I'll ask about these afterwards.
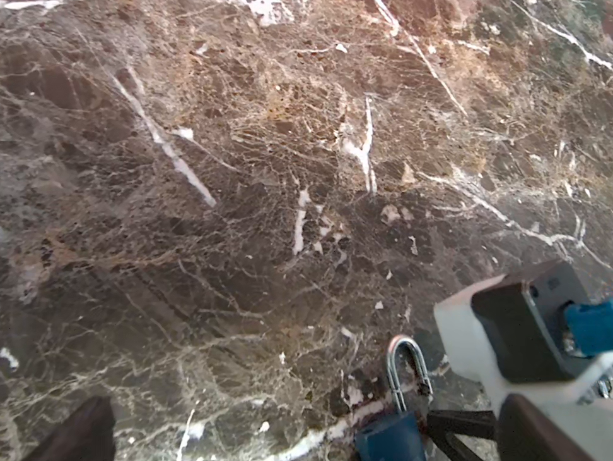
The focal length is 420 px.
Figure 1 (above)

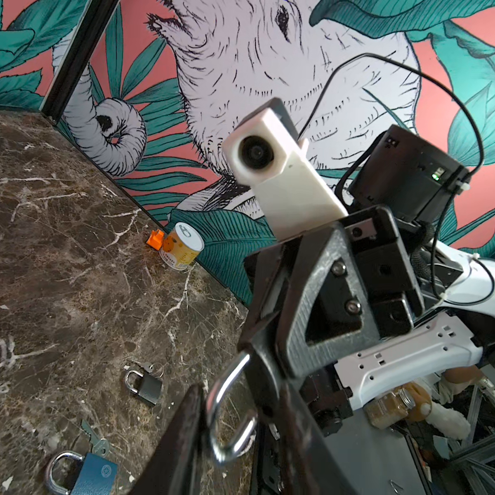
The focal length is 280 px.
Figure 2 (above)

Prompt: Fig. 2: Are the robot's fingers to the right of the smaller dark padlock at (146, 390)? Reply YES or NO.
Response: YES

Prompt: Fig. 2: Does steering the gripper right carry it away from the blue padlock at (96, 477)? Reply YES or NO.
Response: YES

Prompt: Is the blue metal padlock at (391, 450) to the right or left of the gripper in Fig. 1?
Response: right

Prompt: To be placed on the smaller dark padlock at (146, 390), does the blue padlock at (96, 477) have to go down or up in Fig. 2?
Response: up

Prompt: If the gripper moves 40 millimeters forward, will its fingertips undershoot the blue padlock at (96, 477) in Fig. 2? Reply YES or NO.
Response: YES

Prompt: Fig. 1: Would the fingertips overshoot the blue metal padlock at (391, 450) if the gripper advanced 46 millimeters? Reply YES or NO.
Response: NO

